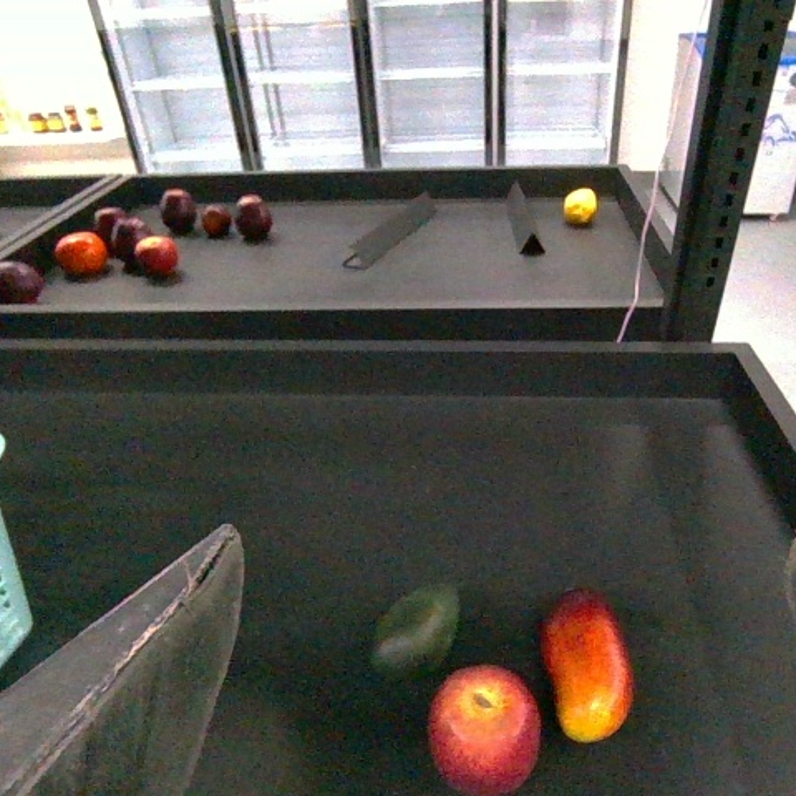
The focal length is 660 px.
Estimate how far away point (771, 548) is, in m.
0.65
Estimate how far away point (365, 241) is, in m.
1.29
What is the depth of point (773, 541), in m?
0.65
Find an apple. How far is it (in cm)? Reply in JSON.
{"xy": [483, 708], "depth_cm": 44.0}
